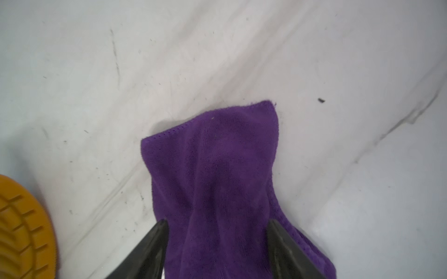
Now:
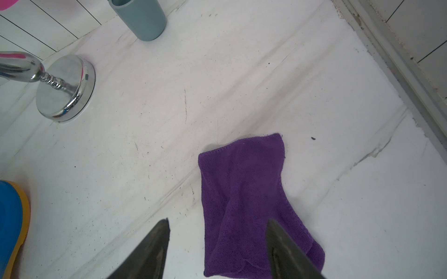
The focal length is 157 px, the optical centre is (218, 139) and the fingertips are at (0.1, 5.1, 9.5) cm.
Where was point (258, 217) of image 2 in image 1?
[239, 234]
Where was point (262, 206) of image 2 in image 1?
[243, 218]
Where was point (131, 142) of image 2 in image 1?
[36, 127]
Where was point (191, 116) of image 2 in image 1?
[127, 77]
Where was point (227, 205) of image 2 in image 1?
[190, 221]
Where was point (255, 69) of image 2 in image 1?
out of view
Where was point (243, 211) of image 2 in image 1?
[216, 228]
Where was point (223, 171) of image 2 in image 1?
[183, 165]
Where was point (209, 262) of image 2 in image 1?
out of view
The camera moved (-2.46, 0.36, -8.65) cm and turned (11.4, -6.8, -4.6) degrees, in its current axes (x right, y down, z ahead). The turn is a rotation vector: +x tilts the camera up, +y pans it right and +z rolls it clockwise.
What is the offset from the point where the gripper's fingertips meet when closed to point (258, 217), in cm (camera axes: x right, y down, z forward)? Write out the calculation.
Same point in image 1: (239, 234)
Lens distortion: small
With the camera's turn undone = (239, 234) rotated by (-11.4, 6.8, 4.6) degrees = (253, 289)
Disparity in y = 289 - 217 = 72 px
Pixels from centre = 289 - 139 = 150 px
Depth = (focal length · move down - pixels from centre · move ahead) / disparity = (157 · 0.36 - 150 · (-8.65)) / 72 = (56.52 - (-1297.5)) / 72 = 1354.02 / 72 = 18.8 cm
Right of the camera ≈ 4.9 cm
Down from the camera ≈ 8.9 cm
From the fingertips = (right, down, depth) - fingertips = (4.9, 8.9, 18.8) - (0.1, 5.1, 9.5) = (4.8, 3.8, 9.3) cm
Between the fingers? no
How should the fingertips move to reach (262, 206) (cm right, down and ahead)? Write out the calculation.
Same point in image 1: (243, 218)
Lens distortion: small
With the camera's turn undone = (243, 218) rotated by (-11.4, 6.8, 4.6) degrees = (259, 268)
Disparity in y = 268 - 206 = 62 px
Pixels from centre = 268 - 139 = 129 px
Depth = (focal length · move down - pixels from centre · move ahead) / disparity = (157 · 0.36 - 129 · (-8.65)) / 62 = (56.52 - (-1115.85)) / 62 = 1172.37 / 62 = 18.9 cm
Right of the camera ≈ 5.4 cm
Down from the camera ≈ 7.7 cm
From the fingertips = (right, down, depth) - fingertips = (5.4, 7.7, 18.9) - (0.1, 5.1, 9.5) = (5.3, 2.6, 9.4) cm
Between the fingers? no
